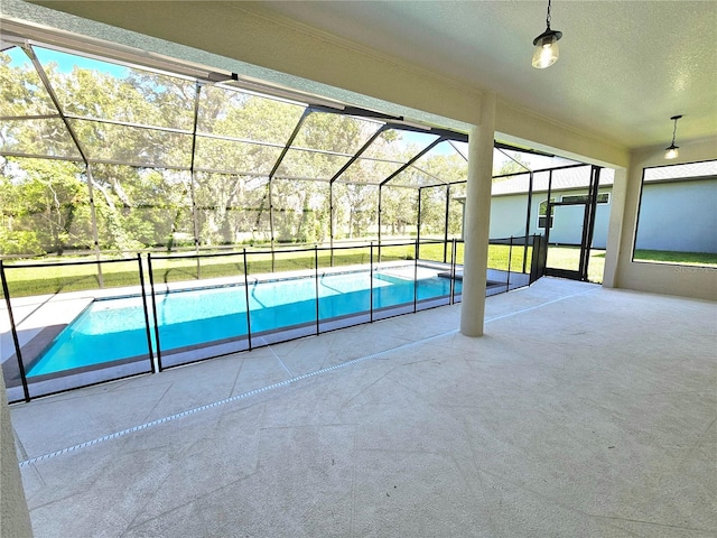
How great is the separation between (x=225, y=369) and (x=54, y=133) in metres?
5.64

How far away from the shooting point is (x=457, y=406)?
2314 millimetres

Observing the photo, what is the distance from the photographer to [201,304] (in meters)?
6.26

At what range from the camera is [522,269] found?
26.3 feet

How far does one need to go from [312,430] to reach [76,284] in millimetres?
6957

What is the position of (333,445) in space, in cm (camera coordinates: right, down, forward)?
(-16, 112, 191)

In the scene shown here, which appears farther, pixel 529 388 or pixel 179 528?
pixel 529 388

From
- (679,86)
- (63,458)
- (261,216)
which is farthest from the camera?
(261,216)

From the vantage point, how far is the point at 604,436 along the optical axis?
1979 millimetres

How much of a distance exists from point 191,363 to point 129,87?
442cm

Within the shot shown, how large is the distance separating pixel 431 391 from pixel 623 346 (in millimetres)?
2581

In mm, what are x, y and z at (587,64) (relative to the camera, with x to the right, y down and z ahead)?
(2067, -1845, 2701)

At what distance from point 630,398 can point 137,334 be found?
6.09 meters

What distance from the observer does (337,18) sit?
211 centimetres

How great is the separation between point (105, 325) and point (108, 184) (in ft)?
10.5

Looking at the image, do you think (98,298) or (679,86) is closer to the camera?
(679,86)

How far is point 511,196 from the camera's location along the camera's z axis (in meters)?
12.2

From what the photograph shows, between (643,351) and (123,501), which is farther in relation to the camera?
(643,351)

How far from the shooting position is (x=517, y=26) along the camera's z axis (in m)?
2.19

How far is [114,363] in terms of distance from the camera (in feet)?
10.1

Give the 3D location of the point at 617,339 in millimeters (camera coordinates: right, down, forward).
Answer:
(3165, 854, 3652)

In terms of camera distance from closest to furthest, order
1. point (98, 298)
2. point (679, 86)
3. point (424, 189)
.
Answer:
point (679, 86) → point (98, 298) → point (424, 189)

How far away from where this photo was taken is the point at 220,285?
716 cm
